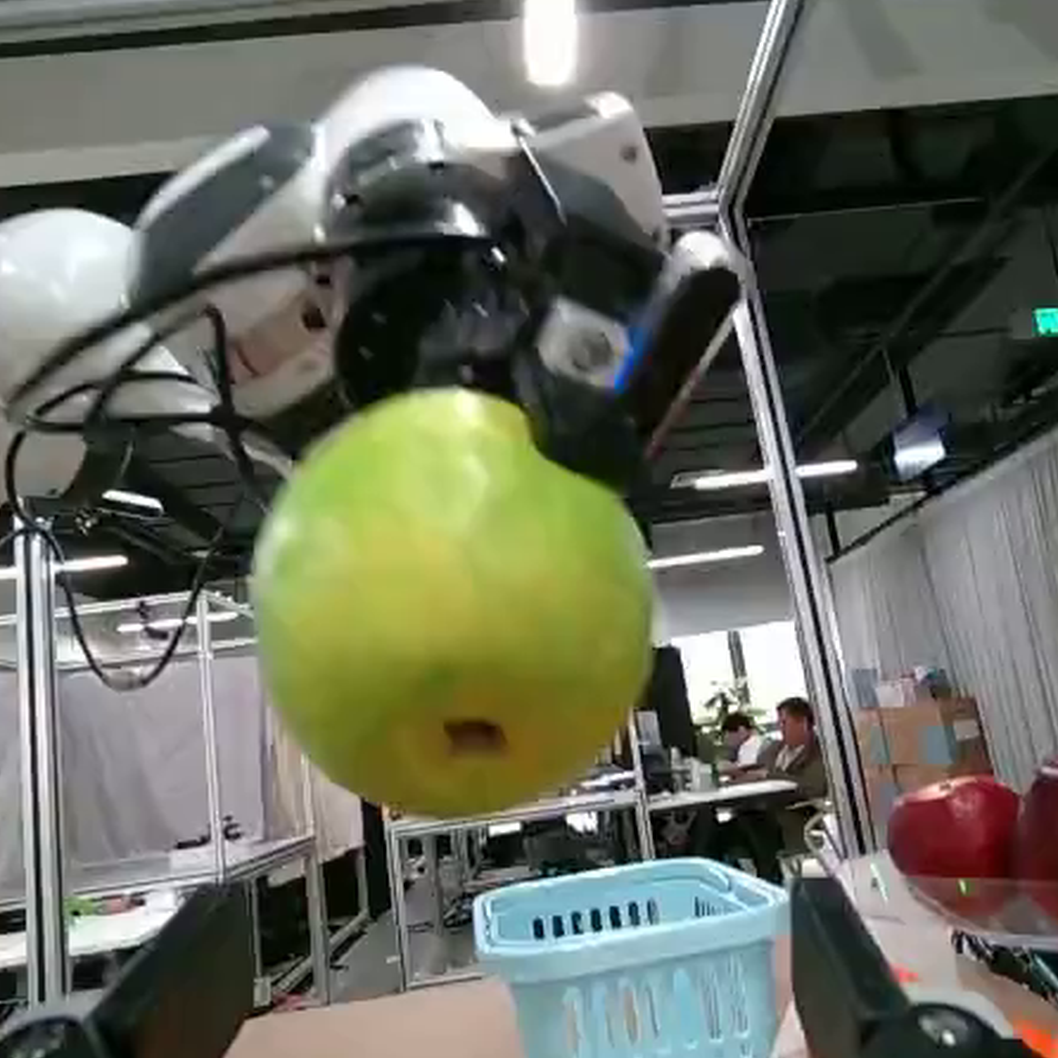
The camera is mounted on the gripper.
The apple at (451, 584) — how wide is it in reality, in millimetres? I'd put it at 105 mm.
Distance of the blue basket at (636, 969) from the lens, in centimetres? Roughly 60.0 cm.
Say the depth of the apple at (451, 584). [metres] Approximately 0.204 m.
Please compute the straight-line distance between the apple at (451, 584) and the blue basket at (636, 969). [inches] It's about 18.9 in.
